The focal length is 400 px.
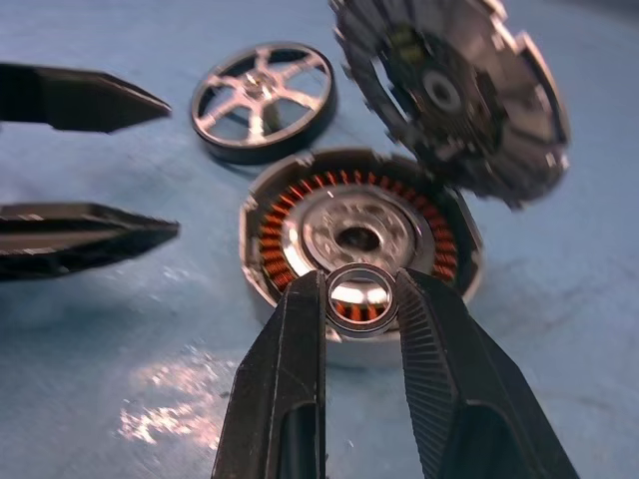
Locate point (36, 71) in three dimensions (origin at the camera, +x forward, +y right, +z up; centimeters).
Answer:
(16.6, -11.7, 7.1)

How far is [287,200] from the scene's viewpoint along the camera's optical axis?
173mm

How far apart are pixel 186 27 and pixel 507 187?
301 mm

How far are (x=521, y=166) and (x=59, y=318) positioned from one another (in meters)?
0.182

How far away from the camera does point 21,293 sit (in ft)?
0.553

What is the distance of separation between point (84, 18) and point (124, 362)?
12.58 inches

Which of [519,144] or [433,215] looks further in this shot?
[433,215]

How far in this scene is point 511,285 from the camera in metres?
0.181

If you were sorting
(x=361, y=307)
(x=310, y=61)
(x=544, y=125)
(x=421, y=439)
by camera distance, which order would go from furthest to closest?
(x=310, y=61) > (x=361, y=307) > (x=544, y=125) > (x=421, y=439)

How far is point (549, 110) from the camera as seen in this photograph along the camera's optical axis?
0.096 metres

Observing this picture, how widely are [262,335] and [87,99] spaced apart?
158 millimetres

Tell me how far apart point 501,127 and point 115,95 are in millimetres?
161

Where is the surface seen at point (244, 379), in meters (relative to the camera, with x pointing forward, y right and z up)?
(0.067, -0.012, -0.024)

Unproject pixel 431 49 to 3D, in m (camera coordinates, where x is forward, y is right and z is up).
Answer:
(0.118, 0.035, 0.057)

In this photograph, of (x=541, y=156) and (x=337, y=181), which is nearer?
(x=541, y=156)

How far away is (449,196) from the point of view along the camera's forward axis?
0.170 metres

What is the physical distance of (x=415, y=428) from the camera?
7.9 centimetres

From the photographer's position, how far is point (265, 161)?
0.692 ft

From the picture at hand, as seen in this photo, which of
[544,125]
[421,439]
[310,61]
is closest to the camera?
[421,439]

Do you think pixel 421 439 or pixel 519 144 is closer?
pixel 421 439

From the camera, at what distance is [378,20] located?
0.125 m

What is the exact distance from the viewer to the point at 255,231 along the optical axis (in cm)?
16.0

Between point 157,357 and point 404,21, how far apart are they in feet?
0.481
